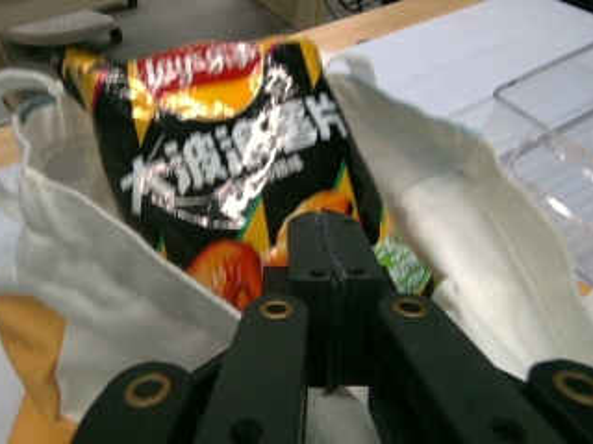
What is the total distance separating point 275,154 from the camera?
0.178 m

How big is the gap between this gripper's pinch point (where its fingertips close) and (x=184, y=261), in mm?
70

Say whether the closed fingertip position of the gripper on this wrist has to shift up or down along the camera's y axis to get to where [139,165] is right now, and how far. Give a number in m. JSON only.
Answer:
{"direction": "up", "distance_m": 0.031}

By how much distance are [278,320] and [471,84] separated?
1.359 feet

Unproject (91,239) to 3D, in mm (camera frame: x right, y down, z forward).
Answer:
(-67, 6, 128)

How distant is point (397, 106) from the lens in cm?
20.1

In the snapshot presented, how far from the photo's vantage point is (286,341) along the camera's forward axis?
0.062 metres

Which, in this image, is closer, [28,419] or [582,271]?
[28,419]

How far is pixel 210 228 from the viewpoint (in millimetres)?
162

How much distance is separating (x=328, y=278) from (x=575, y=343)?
0.555ft

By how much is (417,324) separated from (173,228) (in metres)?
0.119

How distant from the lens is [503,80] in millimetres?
414

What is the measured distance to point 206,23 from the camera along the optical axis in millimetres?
1760

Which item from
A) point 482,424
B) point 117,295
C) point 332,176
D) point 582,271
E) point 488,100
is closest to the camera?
point 482,424

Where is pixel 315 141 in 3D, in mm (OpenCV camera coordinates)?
(9, -37, 184)

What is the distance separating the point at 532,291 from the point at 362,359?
14.8 cm

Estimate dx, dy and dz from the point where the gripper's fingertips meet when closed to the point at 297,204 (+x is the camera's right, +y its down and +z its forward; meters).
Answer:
(-0.005, -0.014, 0.060)

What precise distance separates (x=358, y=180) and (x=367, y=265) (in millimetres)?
109

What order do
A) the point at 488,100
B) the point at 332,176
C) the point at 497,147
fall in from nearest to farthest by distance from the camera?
the point at 332,176 → the point at 497,147 → the point at 488,100

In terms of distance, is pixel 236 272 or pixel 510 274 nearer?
pixel 236 272

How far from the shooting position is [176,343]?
0.122m

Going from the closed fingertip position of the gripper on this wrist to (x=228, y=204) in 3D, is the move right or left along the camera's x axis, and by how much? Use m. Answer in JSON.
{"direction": "left", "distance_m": 0.033}

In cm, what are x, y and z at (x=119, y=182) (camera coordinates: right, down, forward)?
(-7.6, -1.7, 16.8)

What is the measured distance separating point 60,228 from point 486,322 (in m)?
0.179

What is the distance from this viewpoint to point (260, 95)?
0.612 feet

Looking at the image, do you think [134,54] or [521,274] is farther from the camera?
[134,54]

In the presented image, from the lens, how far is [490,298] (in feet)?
0.617
